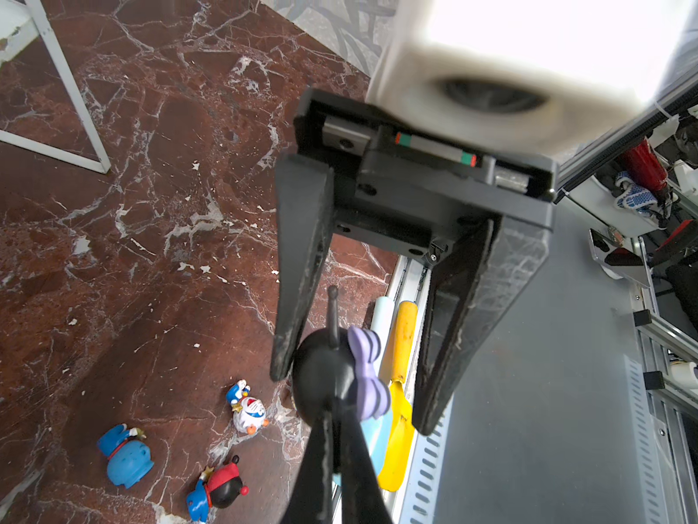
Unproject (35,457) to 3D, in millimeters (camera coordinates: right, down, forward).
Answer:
(-260, 151, 235)

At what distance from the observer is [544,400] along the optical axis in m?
0.452

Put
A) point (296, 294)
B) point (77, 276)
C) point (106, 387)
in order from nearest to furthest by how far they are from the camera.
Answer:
point (296, 294), point (106, 387), point (77, 276)

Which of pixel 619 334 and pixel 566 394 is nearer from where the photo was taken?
pixel 566 394

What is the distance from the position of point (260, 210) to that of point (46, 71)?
0.318 m

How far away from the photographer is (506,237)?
102 mm

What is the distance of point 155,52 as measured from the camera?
0.442m

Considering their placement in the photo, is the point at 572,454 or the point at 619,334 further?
the point at 619,334

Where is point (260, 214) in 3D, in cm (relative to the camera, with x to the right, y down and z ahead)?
(-12.3, -6.2, 40.1)

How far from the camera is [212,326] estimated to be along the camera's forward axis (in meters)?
0.324

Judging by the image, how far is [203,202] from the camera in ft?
1.236

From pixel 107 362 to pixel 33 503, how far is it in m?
0.104

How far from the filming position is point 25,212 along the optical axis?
11.73 inches

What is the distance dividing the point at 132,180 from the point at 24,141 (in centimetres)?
11.4

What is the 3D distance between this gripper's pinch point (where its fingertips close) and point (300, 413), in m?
0.025

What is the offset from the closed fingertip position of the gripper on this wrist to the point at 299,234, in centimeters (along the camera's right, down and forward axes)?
(-1.4, -6.0, 1.0)

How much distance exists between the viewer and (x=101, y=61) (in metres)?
0.402

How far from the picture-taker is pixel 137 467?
237 mm

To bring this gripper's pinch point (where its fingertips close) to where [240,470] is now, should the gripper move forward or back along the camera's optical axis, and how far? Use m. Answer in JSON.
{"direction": "forward", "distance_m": 0.187}

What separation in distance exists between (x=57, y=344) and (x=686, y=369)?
969 mm

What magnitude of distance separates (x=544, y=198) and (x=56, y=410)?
38.6 centimetres

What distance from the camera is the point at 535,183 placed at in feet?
0.373

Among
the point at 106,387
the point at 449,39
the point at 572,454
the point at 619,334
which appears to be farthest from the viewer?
the point at 619,334

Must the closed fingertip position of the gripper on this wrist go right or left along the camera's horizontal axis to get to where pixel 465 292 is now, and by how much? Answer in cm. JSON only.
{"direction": "right", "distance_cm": 4.6}

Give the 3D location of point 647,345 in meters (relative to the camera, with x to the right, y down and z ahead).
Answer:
(0.588, 0.153, 0.601)

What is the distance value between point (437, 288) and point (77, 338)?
0.337 meters

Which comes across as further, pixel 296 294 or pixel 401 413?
pixel 401 413
